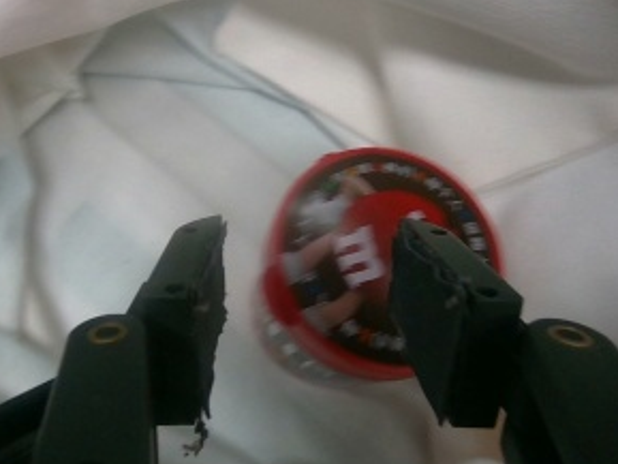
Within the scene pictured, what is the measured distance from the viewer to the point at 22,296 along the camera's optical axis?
0.159m

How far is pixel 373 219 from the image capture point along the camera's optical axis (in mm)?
126

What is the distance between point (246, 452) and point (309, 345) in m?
0.079

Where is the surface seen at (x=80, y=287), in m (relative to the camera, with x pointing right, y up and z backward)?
(-0.091, -0.022, -0.177)

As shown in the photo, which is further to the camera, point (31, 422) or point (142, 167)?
point (142, 167)

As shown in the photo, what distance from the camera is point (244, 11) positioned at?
20.3 cm

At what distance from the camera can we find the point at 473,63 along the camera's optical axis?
15.5 cm

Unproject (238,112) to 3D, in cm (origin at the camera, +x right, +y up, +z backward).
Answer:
(-3.4, 5.7, -21.8)

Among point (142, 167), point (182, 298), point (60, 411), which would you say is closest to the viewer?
point (60, 411)

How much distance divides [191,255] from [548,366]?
6.1 cm

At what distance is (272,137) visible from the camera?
21.7 cm

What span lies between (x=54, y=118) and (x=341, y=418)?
17.6 centimetres

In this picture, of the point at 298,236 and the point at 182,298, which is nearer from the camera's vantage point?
the point at 182,298

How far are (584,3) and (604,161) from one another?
4.3cm

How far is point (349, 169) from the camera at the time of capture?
5.11 inches

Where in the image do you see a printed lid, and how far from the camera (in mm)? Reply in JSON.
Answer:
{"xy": [383, 283], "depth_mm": 107}

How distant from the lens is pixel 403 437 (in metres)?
0.182

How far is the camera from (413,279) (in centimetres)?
9.0
